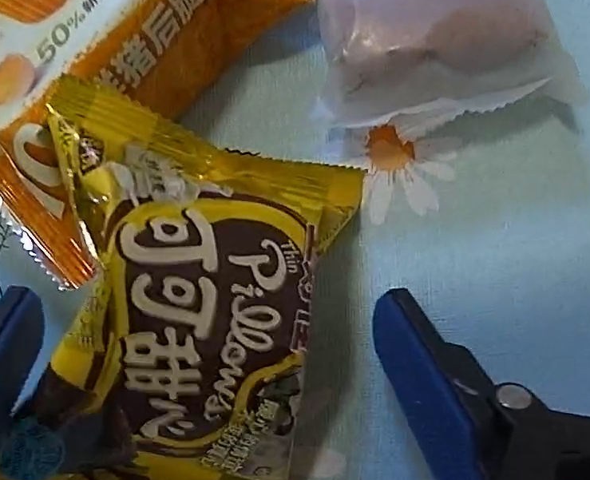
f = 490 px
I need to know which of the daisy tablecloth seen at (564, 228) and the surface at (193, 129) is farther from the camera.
the surface at (193, 129)

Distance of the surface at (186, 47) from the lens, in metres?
approx. 0.128 m

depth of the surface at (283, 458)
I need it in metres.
approx. 0.109 m

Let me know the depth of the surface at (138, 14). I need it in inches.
approx. 4.4 in

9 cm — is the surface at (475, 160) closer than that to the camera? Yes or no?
no

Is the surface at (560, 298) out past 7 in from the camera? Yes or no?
no

